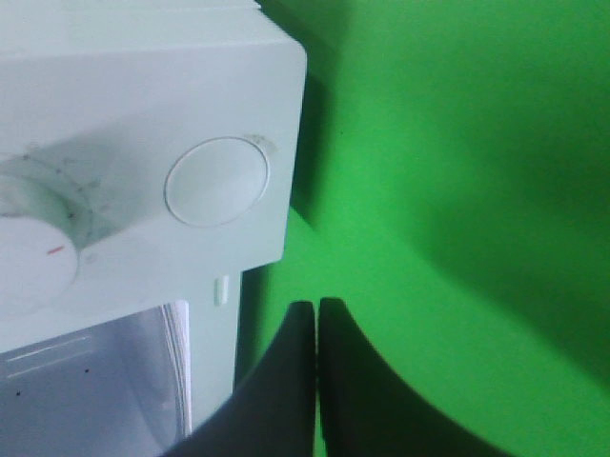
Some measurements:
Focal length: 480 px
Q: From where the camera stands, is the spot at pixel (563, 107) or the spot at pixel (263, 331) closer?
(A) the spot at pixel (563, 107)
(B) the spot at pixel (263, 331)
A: (A)
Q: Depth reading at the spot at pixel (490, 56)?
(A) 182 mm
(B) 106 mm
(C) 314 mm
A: (B)
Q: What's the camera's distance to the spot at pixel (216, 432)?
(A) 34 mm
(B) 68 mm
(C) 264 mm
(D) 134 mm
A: (B)
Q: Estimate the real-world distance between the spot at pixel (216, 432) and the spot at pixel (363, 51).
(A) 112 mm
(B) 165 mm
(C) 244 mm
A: (A)
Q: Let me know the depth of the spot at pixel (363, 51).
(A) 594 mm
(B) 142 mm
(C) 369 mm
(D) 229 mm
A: (B)
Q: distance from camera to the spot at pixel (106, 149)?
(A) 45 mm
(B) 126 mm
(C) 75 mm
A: (B)
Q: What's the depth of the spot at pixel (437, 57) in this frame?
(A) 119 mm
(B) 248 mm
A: (A)
